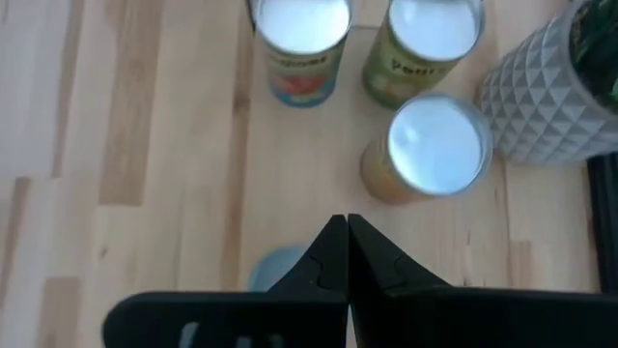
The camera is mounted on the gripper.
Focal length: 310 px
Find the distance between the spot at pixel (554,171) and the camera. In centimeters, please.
Approximately 35.3 cm.
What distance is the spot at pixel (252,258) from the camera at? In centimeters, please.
The depth is 32.3 cm.
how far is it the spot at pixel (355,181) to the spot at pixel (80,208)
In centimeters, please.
Estimated: 29.3 cm.
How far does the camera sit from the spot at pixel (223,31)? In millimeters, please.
It's about 365 mm away.
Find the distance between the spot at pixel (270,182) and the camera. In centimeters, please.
I'd say 33.3 cm.
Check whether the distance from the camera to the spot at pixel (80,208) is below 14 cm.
No
